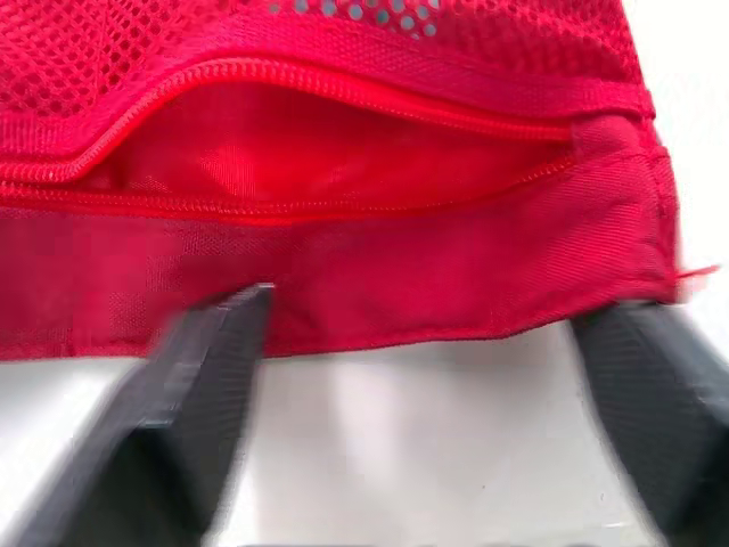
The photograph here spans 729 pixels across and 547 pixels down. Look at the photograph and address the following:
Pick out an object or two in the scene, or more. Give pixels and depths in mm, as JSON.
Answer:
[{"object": "zip", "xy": [343, 97], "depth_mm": 82}]

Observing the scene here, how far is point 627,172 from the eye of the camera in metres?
0.086

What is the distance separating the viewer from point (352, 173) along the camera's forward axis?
0.099 m

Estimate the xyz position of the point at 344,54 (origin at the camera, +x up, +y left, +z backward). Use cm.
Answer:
(4.1, 0.4, -8.3)

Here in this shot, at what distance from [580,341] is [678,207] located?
35mm

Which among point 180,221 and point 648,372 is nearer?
point 648,372

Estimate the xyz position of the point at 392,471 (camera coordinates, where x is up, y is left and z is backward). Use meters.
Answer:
(-0.046, -0.006, -0.102)

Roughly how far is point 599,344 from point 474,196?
41 millimetres

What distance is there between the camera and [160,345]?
0.224 feet

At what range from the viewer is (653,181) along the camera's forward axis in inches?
3.38

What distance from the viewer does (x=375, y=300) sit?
0.332 ft

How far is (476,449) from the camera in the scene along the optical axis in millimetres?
103

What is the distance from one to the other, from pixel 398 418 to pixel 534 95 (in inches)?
3.09

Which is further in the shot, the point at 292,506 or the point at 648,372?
the point at 292,506

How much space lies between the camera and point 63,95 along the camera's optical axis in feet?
0.319

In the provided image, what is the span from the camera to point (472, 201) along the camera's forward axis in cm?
10.0

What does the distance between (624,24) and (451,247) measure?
7.3cm
